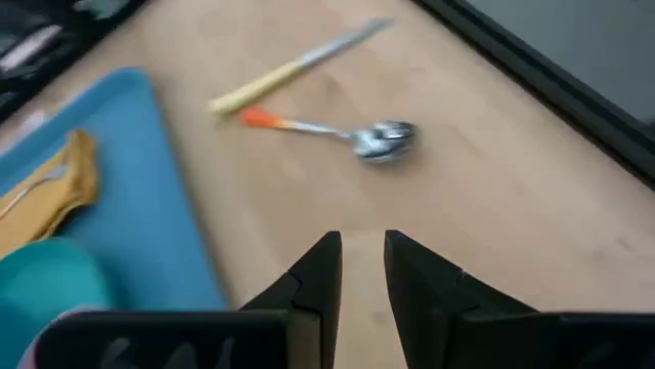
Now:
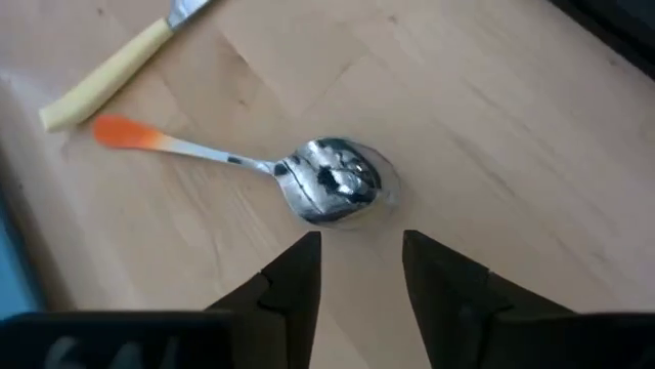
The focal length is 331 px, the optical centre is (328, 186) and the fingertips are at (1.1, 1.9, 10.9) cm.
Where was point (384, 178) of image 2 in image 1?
[413, 139]
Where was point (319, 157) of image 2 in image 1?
[380, 126]
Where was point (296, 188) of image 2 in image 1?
[362, 143]
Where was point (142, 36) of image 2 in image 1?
[280, 70]
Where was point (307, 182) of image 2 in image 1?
[369, 139]
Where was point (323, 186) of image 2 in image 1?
[379, 139]
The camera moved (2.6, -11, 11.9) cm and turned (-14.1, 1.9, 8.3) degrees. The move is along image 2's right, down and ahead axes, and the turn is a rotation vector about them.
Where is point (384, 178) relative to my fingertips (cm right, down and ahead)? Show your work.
Match in image 1: (413, 139)
Lens distortion: small
With the camera's turn undone = (413, 139) rotated by (14.1, -1.9, -8.3) degrees = (393, 40)
Shift in y = 40 - 178 = -138 px
Pixels from centre = 40 - 186 = -146 px
Depth = (focal length * move down - pixels from centre * move ahead) / shift = (331 * (-11) - (-146) * 11.9) / (-138) = (-3641 - (-1737.4)) / (-138) = -1903.6 / (-138) = 13.8 cm
Right of the camera = (x - centre x) * depth / focal length = (384 - 328) * 13.8 / 331 = 2.3 cm
Down from the camera = (y - centre y) * depth / focal length = (178 - 186) * 13.8 / 331 = -0.3 cm
Offset = (right, down, depth) - fingertips = (2.3, -0.3, 13.8) - (1.1, 1.9, 10.9) = (1.2, -2.2, 2.9) cm
Is that point where the fingertips would close? no
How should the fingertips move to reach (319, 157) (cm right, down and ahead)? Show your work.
Match in image 1: (380, 126)
Lens distortion: small
With the camera's turn undone = (380, 126) rotated by (14.1, -1.9, -8.3) degrees = (356, 30)
Shift in y = 30 - 157 = -127 px
Pixels from centre = 30 - 186 = -156 px
Depth = (focal length * move down - pixels from centre * move ahead) / shift = (331 * (-11) - (-156) * 11.9) / (-127) = (-3641 - (-1856.4)) / (-127) = -1784.6 / (-127) = 14.1 cm
Right of the camera = (x - centre x) * depth / focal length = (319 - 328) * 14.1 / 331 = -0.4 cm
Down from the camera = (y - centre y) * depth / focal length = (157 - 186) * 14.1 / 331 = -1.2 cm
Offset = (right, down, depth) - fingertips = (-0.4, -1.2, 14.1) - (1.1, 1.9, 10.9) = (-1.5, -3.1, 3.2) cm
Is that point where the fingertips would close? no
